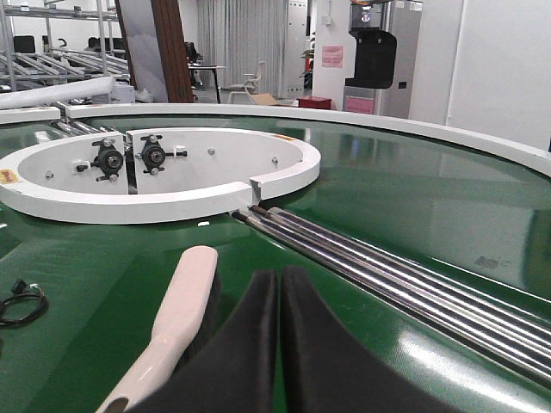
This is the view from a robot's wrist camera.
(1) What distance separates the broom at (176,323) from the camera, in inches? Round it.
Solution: 13 inches
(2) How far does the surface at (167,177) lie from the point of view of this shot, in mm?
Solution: 1166 millimeters
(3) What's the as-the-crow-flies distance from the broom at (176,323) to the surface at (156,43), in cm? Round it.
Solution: 194 centimeters
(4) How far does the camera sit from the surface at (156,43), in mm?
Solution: 2019 millimeters
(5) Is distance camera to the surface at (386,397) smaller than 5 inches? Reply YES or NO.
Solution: YES
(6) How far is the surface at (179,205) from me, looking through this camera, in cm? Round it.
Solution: 63 centimeters
